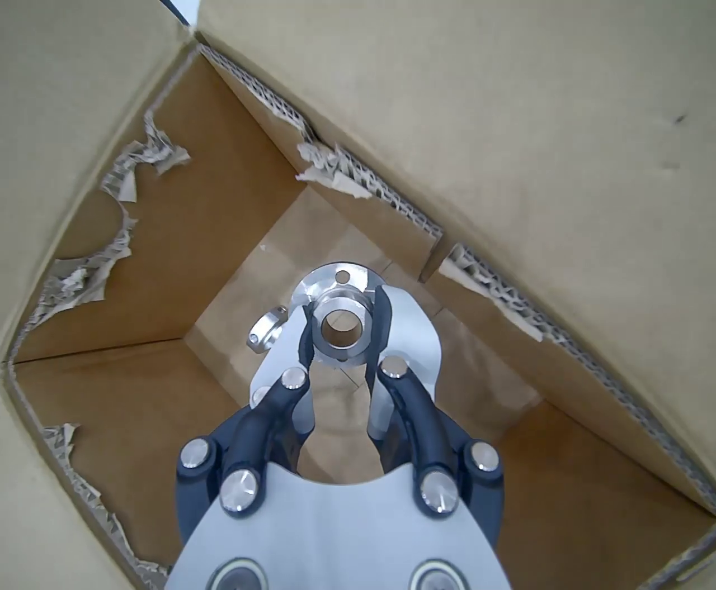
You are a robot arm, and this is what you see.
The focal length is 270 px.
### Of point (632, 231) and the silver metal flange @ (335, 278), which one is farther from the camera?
The silver metal flange @ (335, 278)

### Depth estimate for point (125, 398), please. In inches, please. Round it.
Approx. 8 inches

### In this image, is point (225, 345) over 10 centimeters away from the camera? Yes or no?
Yes

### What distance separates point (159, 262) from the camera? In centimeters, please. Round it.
Approx. 19 centimeters

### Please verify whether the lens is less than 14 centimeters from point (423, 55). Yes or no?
Yes

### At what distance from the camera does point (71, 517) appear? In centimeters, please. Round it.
Approx. 14 centimeters

